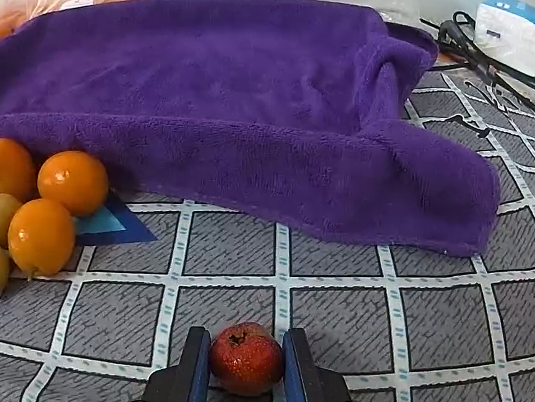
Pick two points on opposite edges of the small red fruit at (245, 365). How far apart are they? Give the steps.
Real size ≈ 2.3 cm
Endpoints: (245, 321), (245, 396)
Size in the image = 396 - 321 = 75 px
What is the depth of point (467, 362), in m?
0.12
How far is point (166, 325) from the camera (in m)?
0.14
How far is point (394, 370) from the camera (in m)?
0.12
